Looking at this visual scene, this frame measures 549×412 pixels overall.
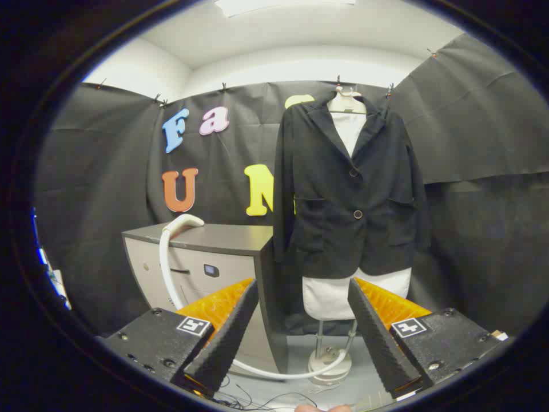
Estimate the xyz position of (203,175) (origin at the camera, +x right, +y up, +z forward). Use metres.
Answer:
(-0.458, 0.214, 1.093)

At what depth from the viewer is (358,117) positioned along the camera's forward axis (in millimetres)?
483

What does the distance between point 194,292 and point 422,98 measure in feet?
4.395

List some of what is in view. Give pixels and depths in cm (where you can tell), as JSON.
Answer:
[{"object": "mannequin stand", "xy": [327, 358]}, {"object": "white mannequin torso", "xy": [332, 297], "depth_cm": 46.2}, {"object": "black blazer", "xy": [349, 189], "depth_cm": 45.5}, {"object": "grey cabinet", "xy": [223, 239], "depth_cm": 51.5}]

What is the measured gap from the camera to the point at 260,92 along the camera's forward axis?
102.3cm

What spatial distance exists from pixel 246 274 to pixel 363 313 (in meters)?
0.354

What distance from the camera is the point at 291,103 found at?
3.280 ft

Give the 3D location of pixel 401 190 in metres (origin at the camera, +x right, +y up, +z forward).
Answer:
(0.352, 0.052, 0.425)

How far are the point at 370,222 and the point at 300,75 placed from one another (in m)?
1.300

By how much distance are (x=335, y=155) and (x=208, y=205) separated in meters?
0.865

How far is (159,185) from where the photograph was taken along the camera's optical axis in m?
1.147

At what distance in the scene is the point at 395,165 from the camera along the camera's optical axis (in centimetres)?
43.6

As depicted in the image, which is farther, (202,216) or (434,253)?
(202,216)

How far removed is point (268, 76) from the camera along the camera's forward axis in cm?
104.3

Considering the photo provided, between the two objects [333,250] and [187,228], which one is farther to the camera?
[187,228]

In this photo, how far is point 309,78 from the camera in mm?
1006

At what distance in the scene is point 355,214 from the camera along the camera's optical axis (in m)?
0.441

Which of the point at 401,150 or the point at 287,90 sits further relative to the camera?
the point at 287,90
